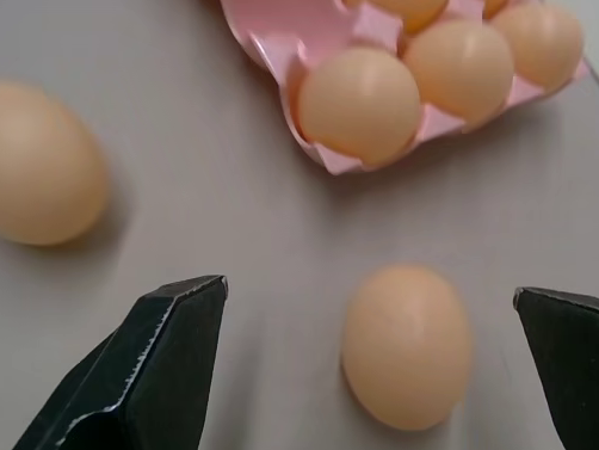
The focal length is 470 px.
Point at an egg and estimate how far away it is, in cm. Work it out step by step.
Location: (407, 336)
Endpoints: (401, 428), (413, 265)
Span in pixels = sqrt((413 - 401)^2 + (428 - 265)^2) = 163 px
Real span ≈ 4.6 cm
Distance = focal length * real span / span in pixels = 470 * 4.6 / 163 = 13.3 cm
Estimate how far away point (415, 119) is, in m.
0.160
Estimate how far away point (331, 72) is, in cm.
15.3
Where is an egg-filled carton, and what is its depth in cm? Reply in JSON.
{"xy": [292, 25], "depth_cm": 16.7}
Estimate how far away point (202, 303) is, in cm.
8.4
